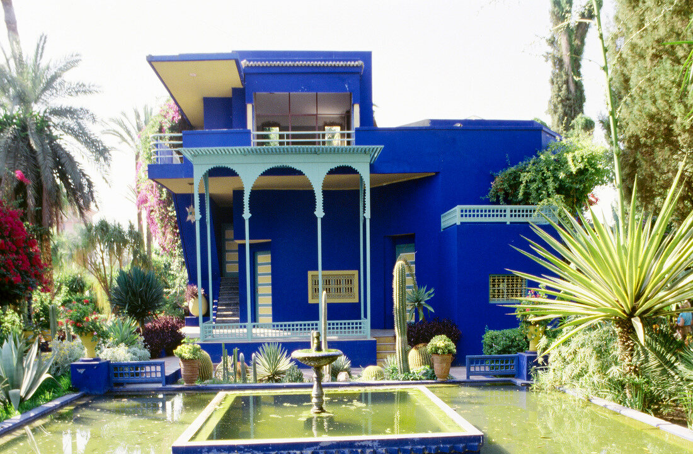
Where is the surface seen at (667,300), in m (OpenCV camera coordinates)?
(3.66, 0.83, 5.98)

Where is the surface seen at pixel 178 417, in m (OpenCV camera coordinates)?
(-2.31, 2.63, 7.21)

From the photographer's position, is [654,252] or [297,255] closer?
[654,252]

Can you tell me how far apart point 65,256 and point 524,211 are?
65.6 ft

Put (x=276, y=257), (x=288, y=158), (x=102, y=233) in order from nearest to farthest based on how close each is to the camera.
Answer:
(x=288, y=158) < (x=276, y=257) < (x=102, y=233)

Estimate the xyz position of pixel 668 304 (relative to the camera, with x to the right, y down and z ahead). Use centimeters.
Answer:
(368, 89, 599)

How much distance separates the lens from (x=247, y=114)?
1449 cm

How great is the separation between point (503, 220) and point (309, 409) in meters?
6.81

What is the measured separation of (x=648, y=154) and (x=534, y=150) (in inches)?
98.8

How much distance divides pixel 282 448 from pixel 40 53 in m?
15.8

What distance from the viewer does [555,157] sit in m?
12.2

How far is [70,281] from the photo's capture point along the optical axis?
20859 millimetres

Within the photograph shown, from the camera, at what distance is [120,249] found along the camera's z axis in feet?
68.9

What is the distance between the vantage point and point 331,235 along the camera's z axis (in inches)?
583

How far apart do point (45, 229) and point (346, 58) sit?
9.85m

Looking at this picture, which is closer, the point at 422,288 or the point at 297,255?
the point at 422,288

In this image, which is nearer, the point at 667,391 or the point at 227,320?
the point at 667,391

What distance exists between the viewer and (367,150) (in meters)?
11.7

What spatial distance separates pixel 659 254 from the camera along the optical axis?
682 cm

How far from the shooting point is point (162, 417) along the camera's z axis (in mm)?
7281

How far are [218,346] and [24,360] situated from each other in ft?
13.6

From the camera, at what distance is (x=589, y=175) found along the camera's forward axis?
1212cm

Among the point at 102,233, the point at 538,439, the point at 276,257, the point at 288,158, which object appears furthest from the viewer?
the point at 102,233
